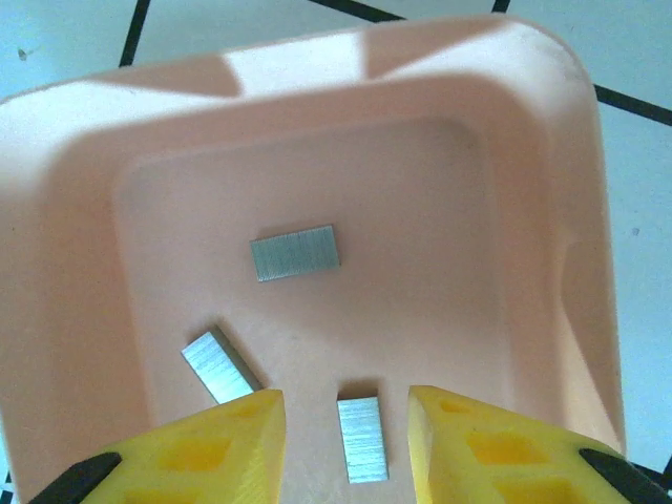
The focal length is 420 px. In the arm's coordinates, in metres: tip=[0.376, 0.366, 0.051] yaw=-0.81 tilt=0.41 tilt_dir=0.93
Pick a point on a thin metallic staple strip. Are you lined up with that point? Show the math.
Thin metallic staple strip: at (211, 356)
Spot straight below the gripper: (352, 361)
Gap right in the picture: about -0.043 m
Gap up in the picture: about 0.002 m
Picture right, in the arm's axes = (cos(yaw), sin(yaw)) = (cos(-0.81), sin(-0.81)) = (0.689, -0.724)
Picture up, in the arm's axes = (-sin(yaw), cos(yaw)) = (0.724, 0.689)
Move = gap right * picture right + gap up * picture up = -0.043 * (0.689, -0.724) + 0.002 * (0.724, 0.689) = (-0.028, 0.033) m
New position = tip + move = (0.376, 0.366) + (-0.028, 0.033) = (0.348, 0.399) m
Distance to move = sqrt((-0.028)^2 + 0.033^2) = 0.043 m
Lined up (within 0.02 m)? 0.043 >= 0.02, so no
